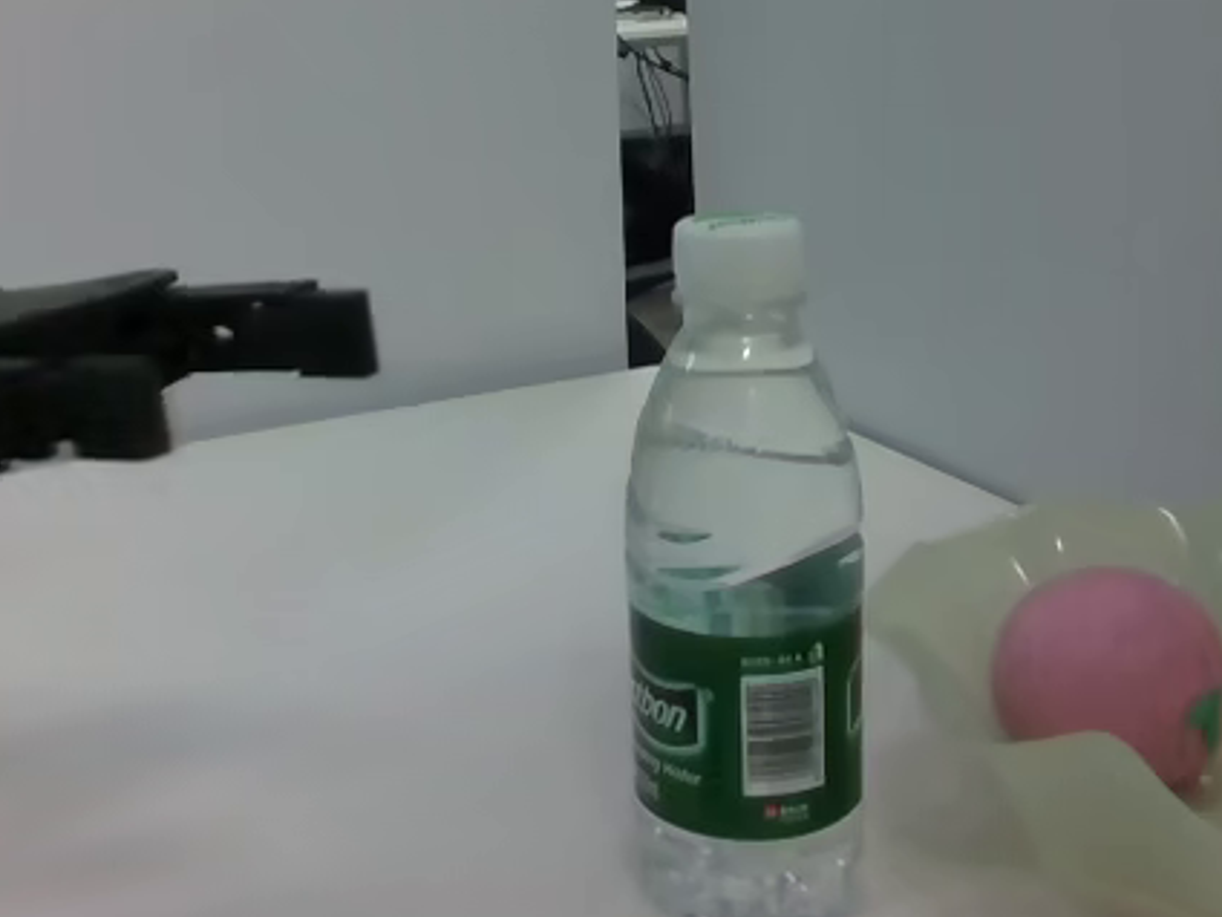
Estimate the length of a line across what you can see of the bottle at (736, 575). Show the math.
Actual size ≈ 5.7 cm
Edges: (626, 575), (863, 575)
Size in pixels = 863 - 626 = 237 px
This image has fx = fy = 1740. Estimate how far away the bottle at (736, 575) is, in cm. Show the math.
Depth = focal length × actual size / size in pixels = 1740 × 5.7 / 237 = 41.8 cm
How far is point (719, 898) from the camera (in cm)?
43.2
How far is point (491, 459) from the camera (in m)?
0.813
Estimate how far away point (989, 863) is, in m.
0.465
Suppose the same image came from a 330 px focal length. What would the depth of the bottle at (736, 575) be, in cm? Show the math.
Depth = focal length × actual size / size in pixels = 330 × 5.7 / 237 = 7.9 cm
